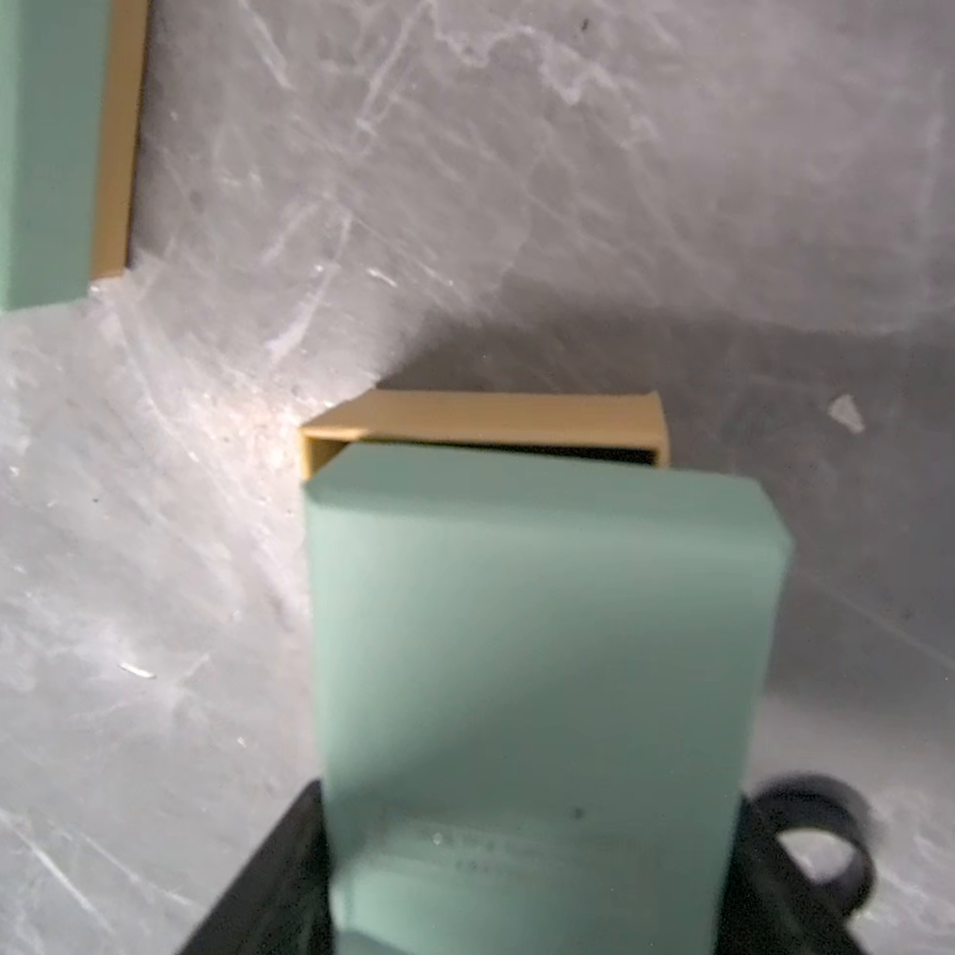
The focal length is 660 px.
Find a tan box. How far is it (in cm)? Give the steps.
Position in the image: (630, 443)
Endpoints: (300, 435), (665, 424)
Size in the image = sqrt((665 - 300)^2 + (435 - 424)^2) = 365 px
Actual size ≈ 5.1 cm
Distance from the camera = focal length * actual size / size in the image = 660 * 5.1 / 365 = 9.2 cm
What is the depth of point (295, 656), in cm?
12.8
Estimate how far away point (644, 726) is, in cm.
7.1
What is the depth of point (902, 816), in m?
0.12
